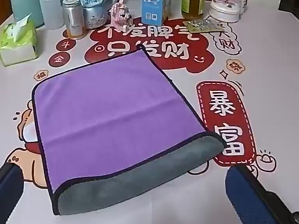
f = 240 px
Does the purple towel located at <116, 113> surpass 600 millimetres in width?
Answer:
Nope
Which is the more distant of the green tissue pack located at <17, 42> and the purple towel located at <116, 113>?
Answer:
green tissue pack
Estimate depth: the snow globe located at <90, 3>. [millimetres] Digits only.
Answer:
659
